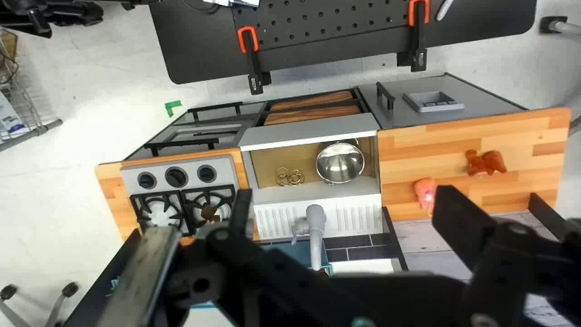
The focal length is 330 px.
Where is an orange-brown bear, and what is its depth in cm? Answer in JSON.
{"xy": [487, 164], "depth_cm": 72.5}
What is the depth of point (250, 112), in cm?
124.3
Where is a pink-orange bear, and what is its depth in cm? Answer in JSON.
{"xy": [425, 192], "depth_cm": 77.9}
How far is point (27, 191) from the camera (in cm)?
163.0
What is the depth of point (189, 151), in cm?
87.1
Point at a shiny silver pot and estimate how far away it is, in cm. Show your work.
Position in the image: (341, 164)
Edge pixels: (316, 163), (365, 163)
Span in pixels = 365 - 316 = 49 px
True span ≈ 12.5 cm
Depth = focal length · true span / span in pixels = 330 · 12.5 / 49 = 84.2 cm
